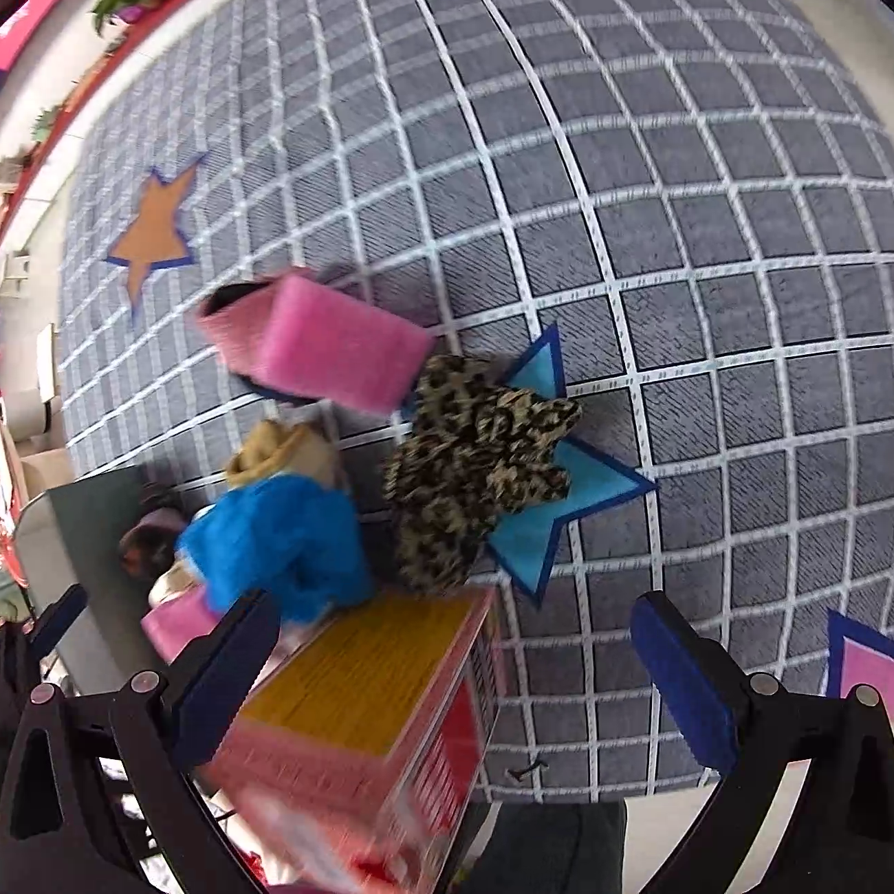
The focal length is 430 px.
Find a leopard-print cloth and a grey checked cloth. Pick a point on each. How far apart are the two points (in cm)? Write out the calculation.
Leopard-print cloth: pixel (476, 454), depth ≈ 17.6 cm
Grey checked cloth: pixel (671, 181), depth ≈ 14.6 cm
Gap in the image plane ≈ 16.0 cm
Depth gap = 17.6 - 14.6 = 3.0 cm
Total distance = √(gap in the image plane² + depth gap²) = √(16.0² + 3.0²) = 16.3 cm
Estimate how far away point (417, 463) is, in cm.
17.9
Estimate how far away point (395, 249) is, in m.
0.193
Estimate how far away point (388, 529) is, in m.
0.227
